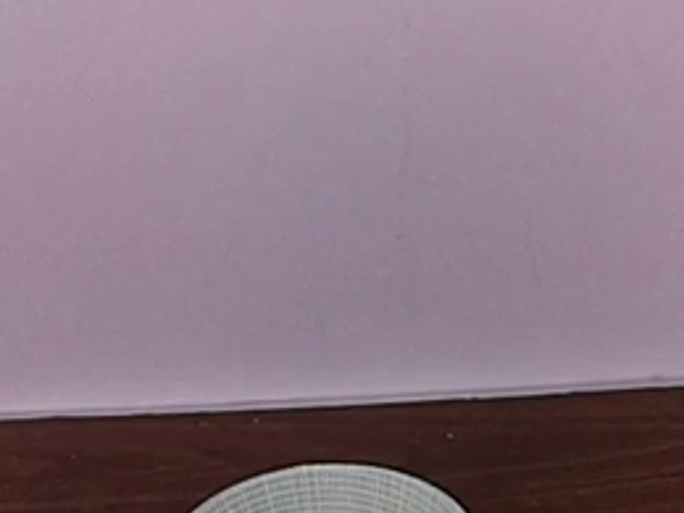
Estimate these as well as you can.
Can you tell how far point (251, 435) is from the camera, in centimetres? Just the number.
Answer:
47.2
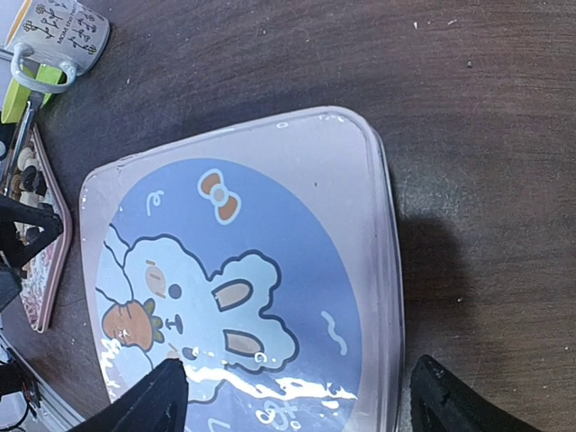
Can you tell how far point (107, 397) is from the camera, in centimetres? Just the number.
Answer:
25.6
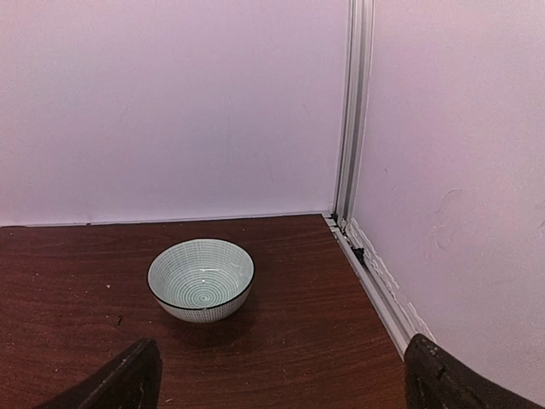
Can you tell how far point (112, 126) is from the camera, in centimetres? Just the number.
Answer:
41.4
